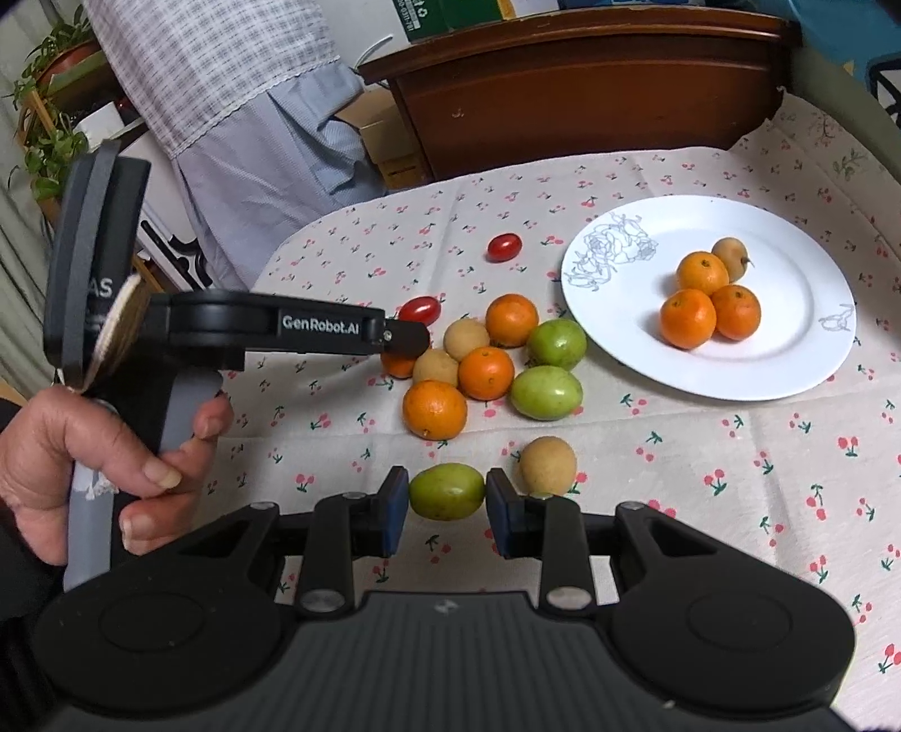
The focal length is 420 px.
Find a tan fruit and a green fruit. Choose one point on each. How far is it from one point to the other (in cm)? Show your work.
Tan fruit: pixel (731, 258), depth ≈ 21.2 cm
Green fruit: pixel (446, 491), depth ≈ 13.8 cm
Offset across the image ≈ 21.3 cm
Depth offset = 21.2 - 13.8 = 7.4 cm
Distance = sqrt(offset across the image^2 + depth offset^2) = sqrt(21.3^2 + 7.4^2) = 22.5 cm
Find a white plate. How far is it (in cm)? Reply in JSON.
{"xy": [789, 349], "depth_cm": 17.5}
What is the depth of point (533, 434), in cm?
20.8
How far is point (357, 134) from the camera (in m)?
0.615
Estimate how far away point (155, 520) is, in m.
0.133
